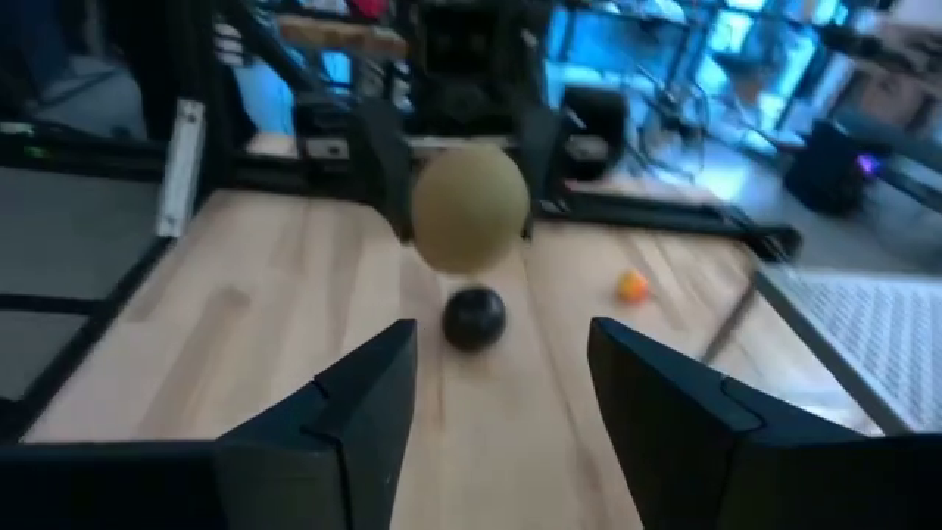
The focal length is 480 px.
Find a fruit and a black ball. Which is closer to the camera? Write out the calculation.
Fruit: at (470, 206), depth ≈ 18.8 cm
Black ball: at (474, 318), depth ≈ 40.8 cm
Comparison: 18.8 < 40.8
Answer: fruit
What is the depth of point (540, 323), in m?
0.47
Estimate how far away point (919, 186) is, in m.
2.79
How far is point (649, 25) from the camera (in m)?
3.86
